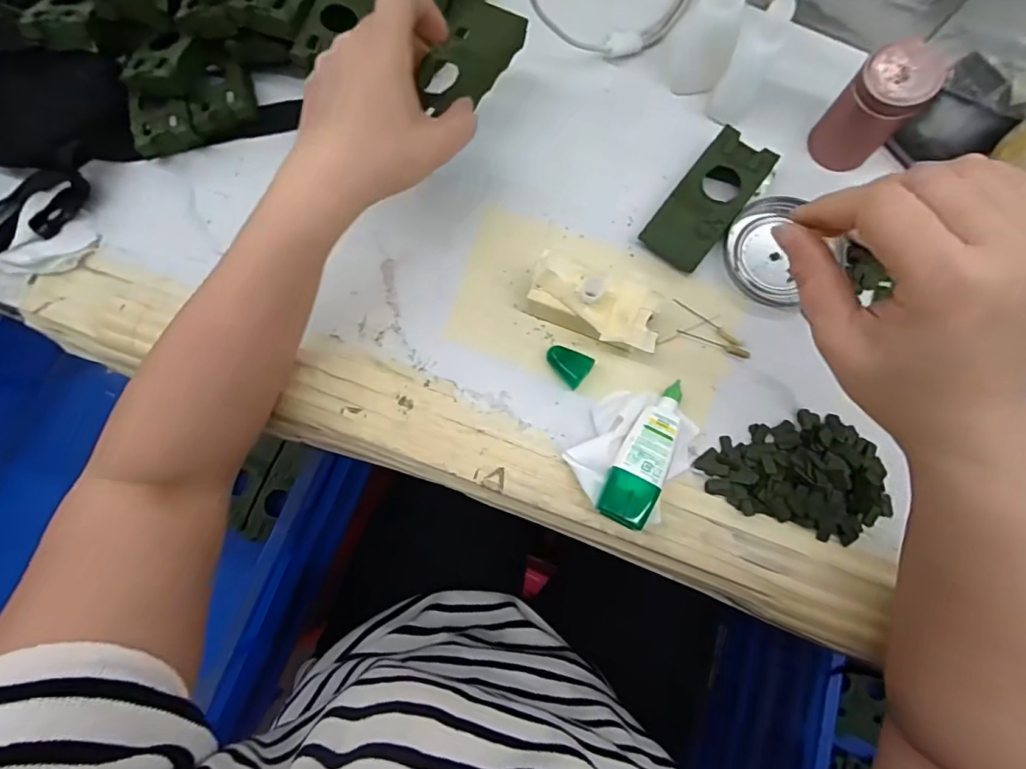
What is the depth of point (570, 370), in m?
0.322
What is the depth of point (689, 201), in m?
0.329
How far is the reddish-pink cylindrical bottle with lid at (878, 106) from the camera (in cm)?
31.6
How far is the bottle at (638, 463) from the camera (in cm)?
30.4
